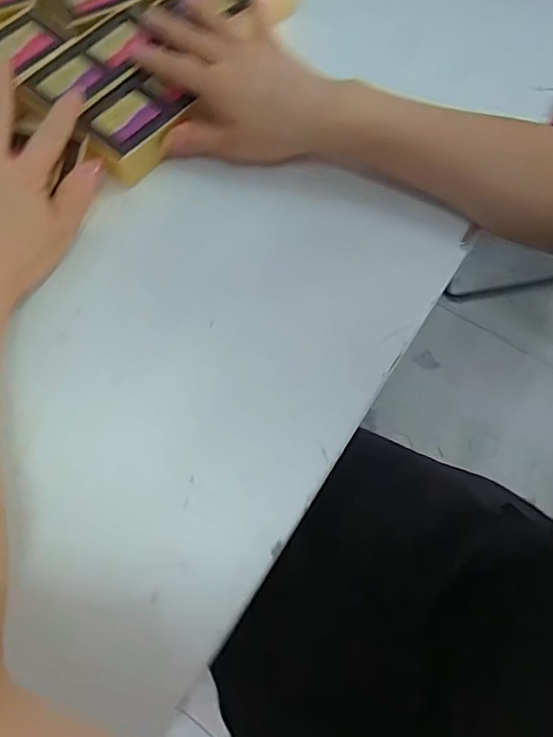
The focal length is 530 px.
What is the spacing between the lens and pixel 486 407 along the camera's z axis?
3.729ft

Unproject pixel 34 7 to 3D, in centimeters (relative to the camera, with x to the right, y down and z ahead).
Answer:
(-18.6, -27.9, 38.0)

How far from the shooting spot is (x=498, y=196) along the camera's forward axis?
36.5 cm

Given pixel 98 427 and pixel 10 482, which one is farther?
pixel 98 427

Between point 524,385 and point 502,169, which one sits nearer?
point 502,169

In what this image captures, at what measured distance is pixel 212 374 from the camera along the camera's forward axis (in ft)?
1.083

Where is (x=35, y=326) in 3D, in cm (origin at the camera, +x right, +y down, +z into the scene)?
(-14.7, -2.6, 31.0)

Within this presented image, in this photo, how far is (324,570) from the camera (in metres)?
0.468

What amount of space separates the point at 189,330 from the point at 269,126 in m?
0.147

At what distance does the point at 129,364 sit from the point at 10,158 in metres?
0.149

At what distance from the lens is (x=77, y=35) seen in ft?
1.247

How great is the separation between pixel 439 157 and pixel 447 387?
2.729 feet

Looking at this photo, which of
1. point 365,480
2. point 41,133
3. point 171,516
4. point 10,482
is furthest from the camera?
point 365,480

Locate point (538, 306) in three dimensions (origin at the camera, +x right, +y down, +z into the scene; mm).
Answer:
(522, -129, 1138)

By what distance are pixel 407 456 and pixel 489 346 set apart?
0.731 metres

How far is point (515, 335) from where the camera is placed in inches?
45.44

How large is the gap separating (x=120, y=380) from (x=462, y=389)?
3.093 ft

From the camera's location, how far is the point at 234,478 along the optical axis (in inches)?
12.28

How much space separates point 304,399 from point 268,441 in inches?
1.35

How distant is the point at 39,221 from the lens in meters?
0.311

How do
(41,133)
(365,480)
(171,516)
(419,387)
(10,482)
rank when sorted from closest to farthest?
(10,482), (171,516), (41,133), (365,480), (419,387)

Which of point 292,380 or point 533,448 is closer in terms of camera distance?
point 292,380

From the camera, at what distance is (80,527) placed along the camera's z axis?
0.917 ft
